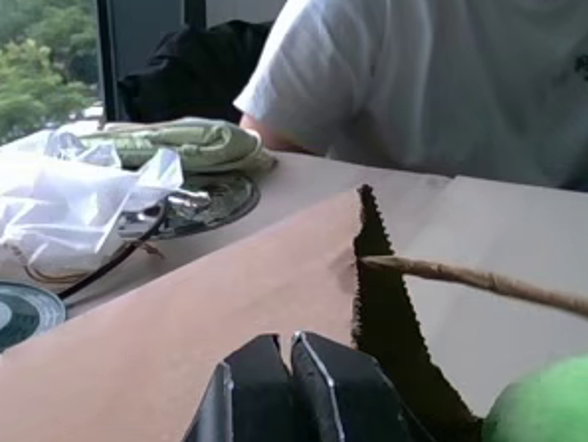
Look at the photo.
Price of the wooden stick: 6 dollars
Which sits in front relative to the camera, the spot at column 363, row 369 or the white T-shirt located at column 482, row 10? spot at column 363, row 369
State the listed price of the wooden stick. 6 dollars
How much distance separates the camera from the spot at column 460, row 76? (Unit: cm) 86.2
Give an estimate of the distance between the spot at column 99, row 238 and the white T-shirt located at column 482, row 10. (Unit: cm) 52.1
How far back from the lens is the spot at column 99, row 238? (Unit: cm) 49.7
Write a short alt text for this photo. A gripper faces a cluttered table with a thin brown stick and a round green object, while a person sits behind it.
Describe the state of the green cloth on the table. The green cloth is loosely folded in a bundle.
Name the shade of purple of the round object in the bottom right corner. It's not purple; it's bright green.
